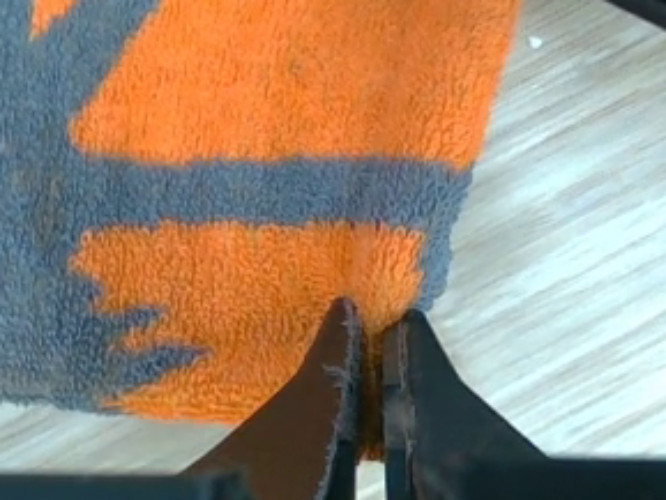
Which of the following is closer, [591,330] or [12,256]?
[12,256]

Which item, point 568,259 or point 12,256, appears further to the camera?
point 568,259

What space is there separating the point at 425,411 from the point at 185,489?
0.217 feet

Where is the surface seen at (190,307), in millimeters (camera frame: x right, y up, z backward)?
(-24, -10, -159)

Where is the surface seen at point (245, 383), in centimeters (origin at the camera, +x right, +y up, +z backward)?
(-1.5, -2.3, -15.9)

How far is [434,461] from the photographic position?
8.4 cm

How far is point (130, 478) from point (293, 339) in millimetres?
121

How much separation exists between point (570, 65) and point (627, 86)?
1.3cm

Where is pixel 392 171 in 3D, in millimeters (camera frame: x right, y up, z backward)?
(10, 13, -149)

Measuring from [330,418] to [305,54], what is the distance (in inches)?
3.13

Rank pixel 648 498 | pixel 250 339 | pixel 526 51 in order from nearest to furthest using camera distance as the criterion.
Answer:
pixel 648 498, pixel 250 339, pixel 526 51

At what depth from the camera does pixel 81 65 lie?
0.162 metres

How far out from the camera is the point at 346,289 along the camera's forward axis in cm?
15.1

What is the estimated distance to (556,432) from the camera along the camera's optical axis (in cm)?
19.3

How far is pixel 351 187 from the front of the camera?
0.510 ft

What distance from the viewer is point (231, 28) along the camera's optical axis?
0.159 metres

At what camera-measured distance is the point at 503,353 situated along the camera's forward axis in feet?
0.621

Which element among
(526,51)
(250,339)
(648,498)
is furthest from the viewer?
(526,51)

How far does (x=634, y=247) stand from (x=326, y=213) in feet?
0.233

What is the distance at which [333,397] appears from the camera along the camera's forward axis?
0.105m

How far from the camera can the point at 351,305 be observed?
148 mm

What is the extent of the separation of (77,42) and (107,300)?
0.046m

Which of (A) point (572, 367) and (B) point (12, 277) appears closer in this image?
(B) point (12, 277)
